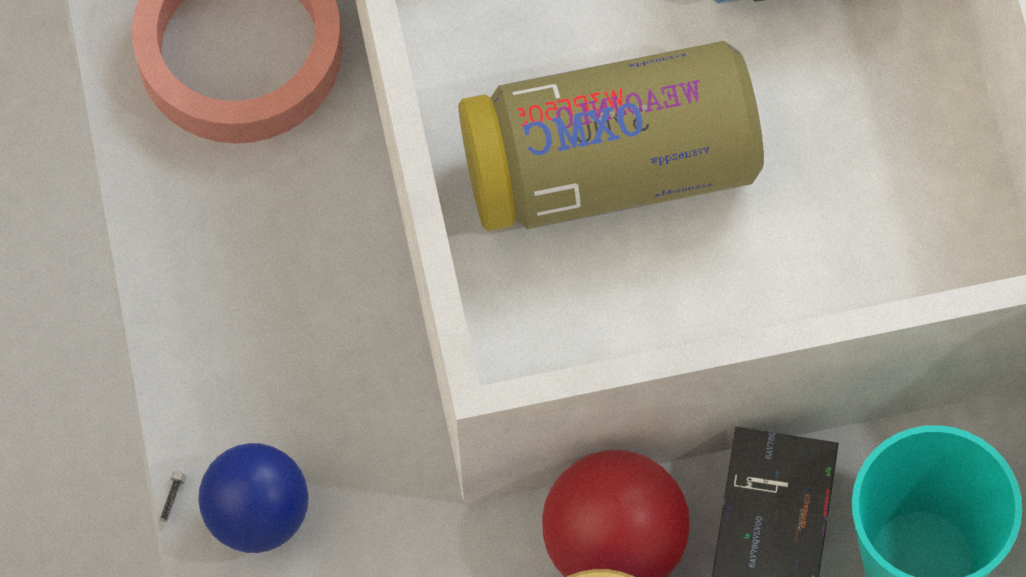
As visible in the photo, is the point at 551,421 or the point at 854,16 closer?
the point at 551,421

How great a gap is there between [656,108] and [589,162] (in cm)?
3.9

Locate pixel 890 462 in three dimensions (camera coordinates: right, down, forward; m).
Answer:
(0.167, 0.077, 1.685)

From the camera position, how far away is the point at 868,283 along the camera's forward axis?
1785mm

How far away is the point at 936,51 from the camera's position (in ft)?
5.992

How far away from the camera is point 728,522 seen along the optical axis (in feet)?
5.601

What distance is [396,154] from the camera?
1716 millimetres

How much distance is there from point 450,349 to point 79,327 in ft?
2.754

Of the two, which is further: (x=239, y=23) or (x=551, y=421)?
(x=239, y=23)

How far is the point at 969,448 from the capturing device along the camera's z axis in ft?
5.497

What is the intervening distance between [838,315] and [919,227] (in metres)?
0.154

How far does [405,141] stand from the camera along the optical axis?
1.687 meters

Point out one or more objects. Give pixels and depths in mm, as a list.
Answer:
- cup [935, 506]: 1735 mm

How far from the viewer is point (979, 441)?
5.475ft

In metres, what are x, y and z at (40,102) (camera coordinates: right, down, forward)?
(-0.312, -0.123, 2.509)

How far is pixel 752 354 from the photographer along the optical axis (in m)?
1.649

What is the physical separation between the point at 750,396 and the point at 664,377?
64 millimetres
